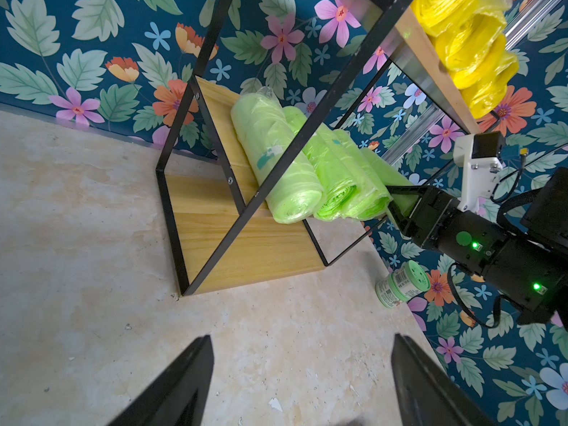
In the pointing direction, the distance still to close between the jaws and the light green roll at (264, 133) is 7.1 inches.
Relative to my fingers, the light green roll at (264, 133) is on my left.
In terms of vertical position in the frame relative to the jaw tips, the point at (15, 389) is further down.
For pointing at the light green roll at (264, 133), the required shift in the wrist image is up.
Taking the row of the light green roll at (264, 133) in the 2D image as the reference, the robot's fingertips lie below it.
